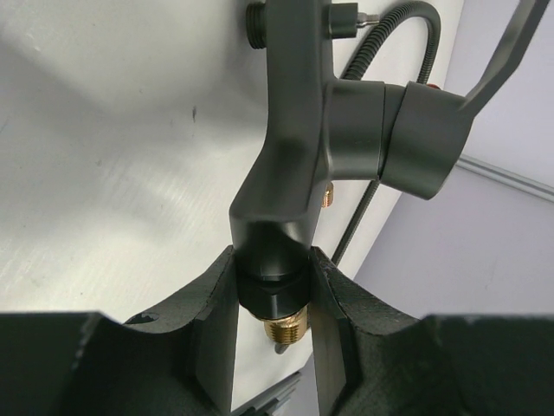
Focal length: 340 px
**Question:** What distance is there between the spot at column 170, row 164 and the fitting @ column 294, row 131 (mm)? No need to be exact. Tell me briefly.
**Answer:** Approximately 69 mm.

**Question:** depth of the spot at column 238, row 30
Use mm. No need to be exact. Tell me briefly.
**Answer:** 165 mm, roughly.

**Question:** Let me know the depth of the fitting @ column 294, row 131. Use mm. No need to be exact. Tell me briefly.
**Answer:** Approximately 135 mm.

